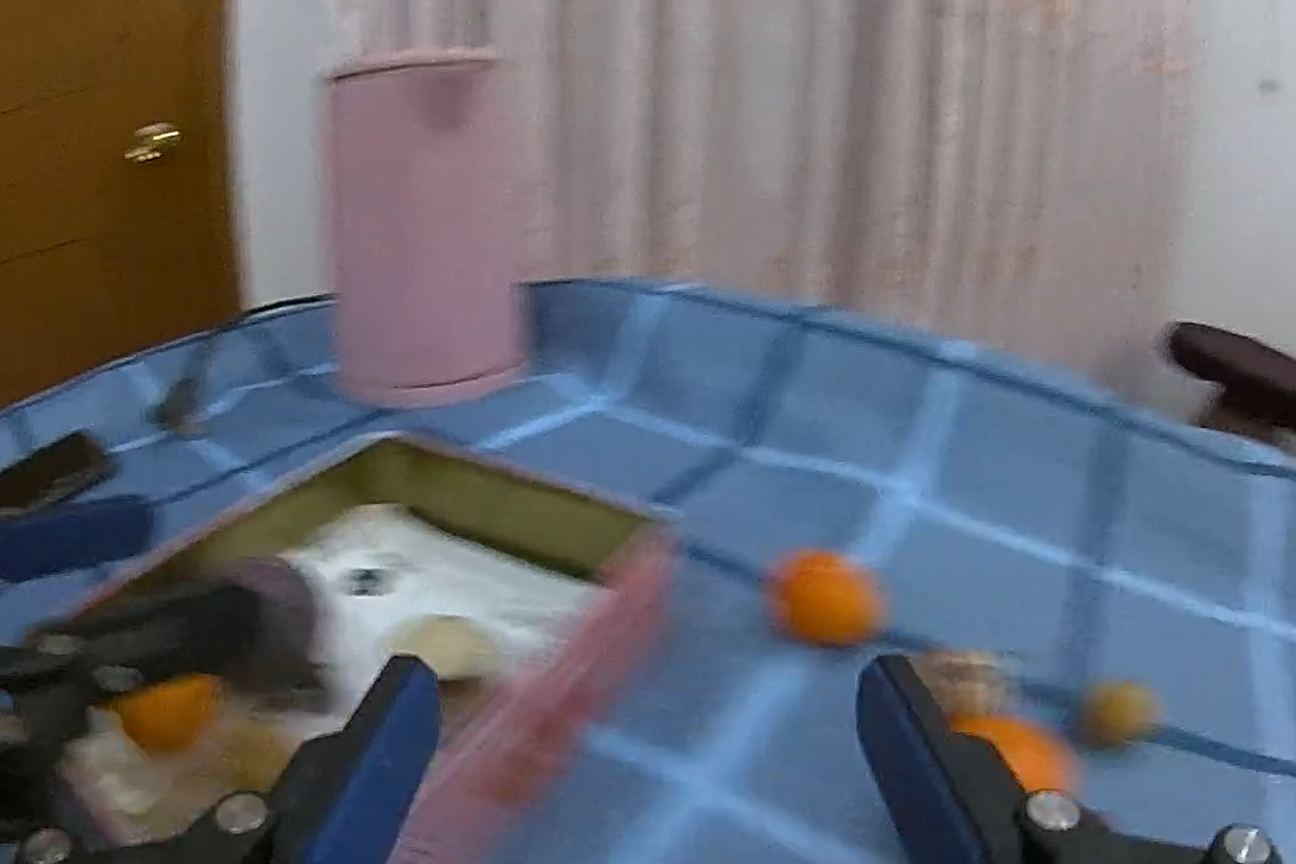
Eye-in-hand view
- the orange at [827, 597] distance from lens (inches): 10.1
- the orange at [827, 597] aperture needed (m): 0.043
